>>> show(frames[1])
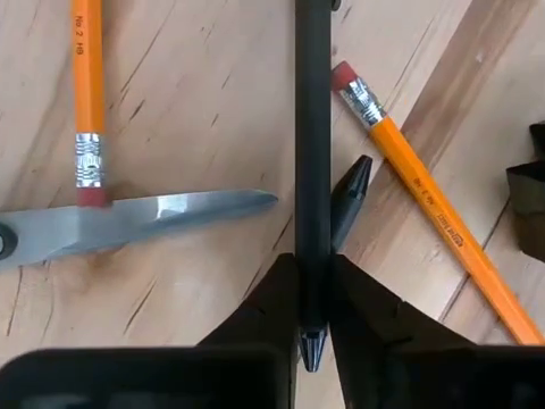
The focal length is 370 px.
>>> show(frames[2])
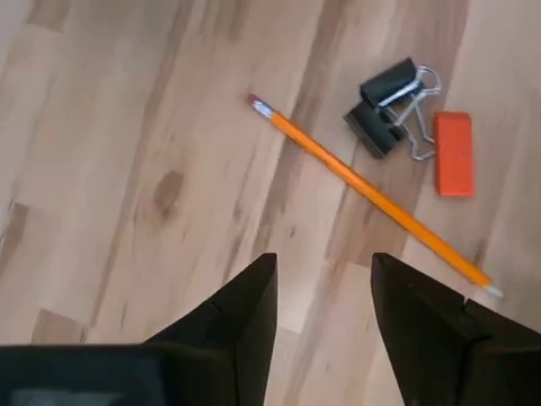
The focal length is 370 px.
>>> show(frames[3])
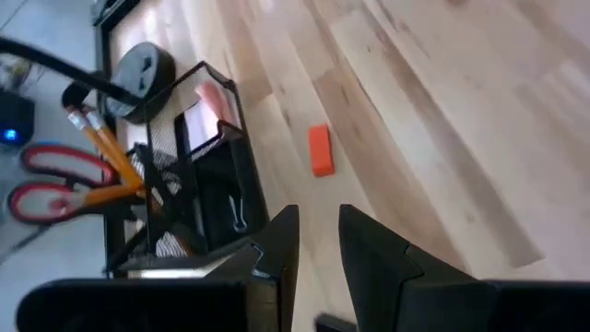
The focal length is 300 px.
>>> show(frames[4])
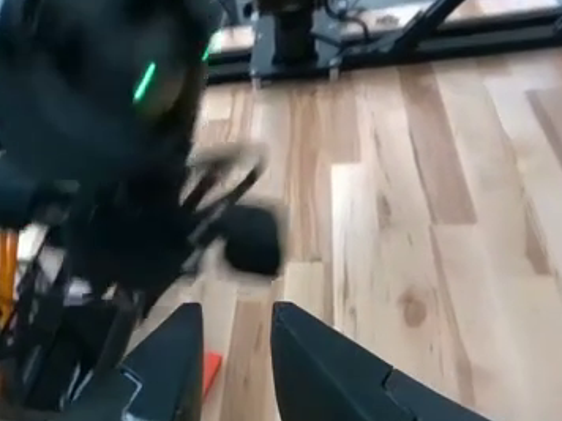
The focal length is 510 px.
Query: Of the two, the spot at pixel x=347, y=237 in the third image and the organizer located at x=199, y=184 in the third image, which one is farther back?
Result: the organizer located at x=199, y=184 in the third image
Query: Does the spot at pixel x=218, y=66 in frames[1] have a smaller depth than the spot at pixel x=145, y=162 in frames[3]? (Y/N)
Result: Y
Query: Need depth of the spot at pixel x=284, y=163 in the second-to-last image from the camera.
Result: 291 mm
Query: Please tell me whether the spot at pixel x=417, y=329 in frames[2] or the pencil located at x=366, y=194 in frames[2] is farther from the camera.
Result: the pencil located at x=366, y=194 in frames[2]
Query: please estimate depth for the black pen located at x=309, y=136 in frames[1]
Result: 100 mm
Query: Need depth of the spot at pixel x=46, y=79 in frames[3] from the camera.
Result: 3006 mm
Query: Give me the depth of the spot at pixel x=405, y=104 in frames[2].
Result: 209 mm
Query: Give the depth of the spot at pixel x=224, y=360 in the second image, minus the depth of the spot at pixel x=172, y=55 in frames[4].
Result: -121 mm
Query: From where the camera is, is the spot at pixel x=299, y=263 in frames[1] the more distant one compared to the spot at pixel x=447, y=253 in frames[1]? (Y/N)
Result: N
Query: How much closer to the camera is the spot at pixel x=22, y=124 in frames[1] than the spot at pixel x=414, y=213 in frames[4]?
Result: 414 mm
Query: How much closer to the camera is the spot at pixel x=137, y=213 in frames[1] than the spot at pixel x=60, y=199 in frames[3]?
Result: 125 mm
